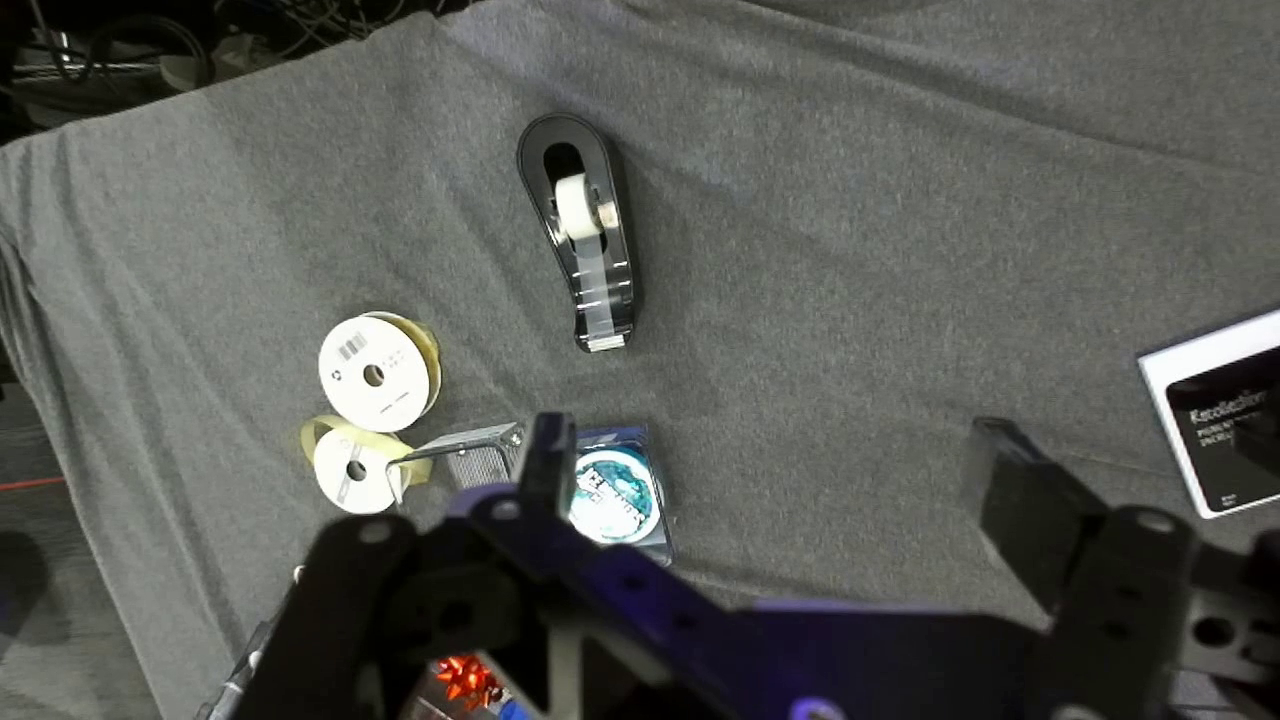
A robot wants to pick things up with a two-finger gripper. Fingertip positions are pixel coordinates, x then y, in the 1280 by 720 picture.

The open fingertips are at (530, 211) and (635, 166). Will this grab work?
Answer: Yes

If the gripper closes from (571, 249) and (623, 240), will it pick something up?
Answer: No

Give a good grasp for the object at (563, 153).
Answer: [[545, 247], [644, 216]]

